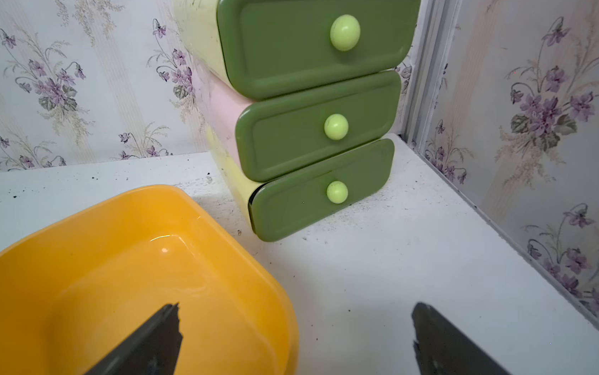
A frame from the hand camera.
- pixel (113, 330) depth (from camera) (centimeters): 20.7
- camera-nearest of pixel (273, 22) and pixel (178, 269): pixel (273, 22)
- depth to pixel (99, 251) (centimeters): 24.9
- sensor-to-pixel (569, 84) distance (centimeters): 25.5
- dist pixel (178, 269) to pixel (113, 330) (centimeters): 6.7
